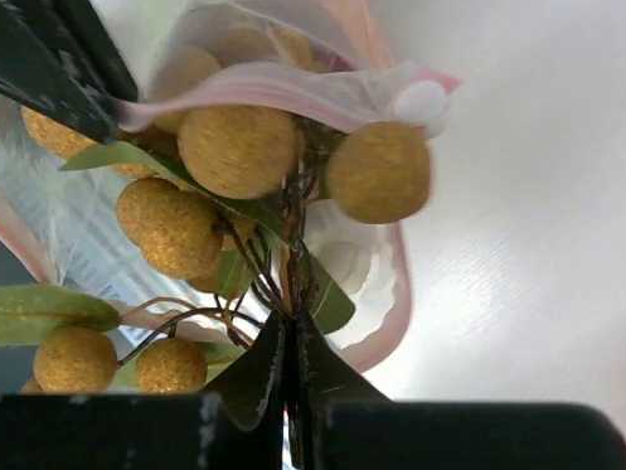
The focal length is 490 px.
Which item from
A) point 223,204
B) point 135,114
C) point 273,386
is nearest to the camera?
point 273,386

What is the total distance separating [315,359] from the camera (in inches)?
4.00

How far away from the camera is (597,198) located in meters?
0.374

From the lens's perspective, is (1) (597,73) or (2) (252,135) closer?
(2) (252,135)

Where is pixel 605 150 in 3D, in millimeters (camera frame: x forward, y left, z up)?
(367, -212, 61)

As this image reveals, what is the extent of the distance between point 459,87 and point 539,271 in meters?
0.156

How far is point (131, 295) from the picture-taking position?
17.88 inches

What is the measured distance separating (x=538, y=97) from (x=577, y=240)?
11.1 cm

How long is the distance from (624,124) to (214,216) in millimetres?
335

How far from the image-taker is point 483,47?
0.375m

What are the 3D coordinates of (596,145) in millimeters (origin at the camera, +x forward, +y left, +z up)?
(368, -206, 65)

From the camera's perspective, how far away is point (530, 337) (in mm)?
400

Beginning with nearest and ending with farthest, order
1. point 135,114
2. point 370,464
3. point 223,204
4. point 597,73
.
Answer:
1. point 370,464
2. point 135,114
3. point 223,204
4. point 597,73

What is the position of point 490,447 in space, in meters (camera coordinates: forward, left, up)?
(0.032, -0.012, -0.014)

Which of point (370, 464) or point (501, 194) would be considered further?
point (501, 194)

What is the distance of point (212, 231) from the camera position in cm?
15.4

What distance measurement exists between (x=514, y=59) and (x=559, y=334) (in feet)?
0.705

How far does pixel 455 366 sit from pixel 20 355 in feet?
1.508

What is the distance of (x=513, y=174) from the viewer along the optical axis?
384 mm

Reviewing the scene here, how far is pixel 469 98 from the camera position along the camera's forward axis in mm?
383

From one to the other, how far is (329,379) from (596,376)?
0.387 metres

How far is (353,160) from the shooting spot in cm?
13.2

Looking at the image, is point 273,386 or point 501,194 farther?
point 501,194
